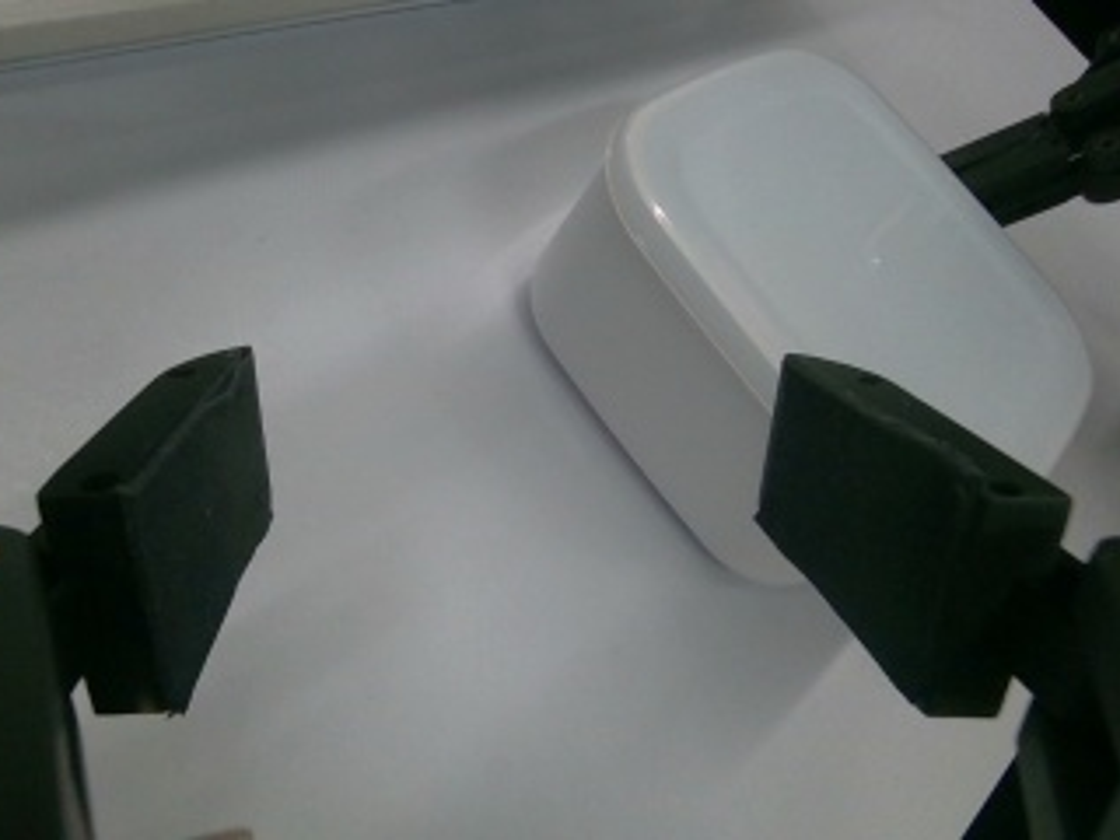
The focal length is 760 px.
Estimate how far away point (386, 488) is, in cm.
18.0
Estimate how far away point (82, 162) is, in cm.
18.7
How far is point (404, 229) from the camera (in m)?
0.21
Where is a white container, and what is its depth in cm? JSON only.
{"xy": [778, 232], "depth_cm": 17.6}
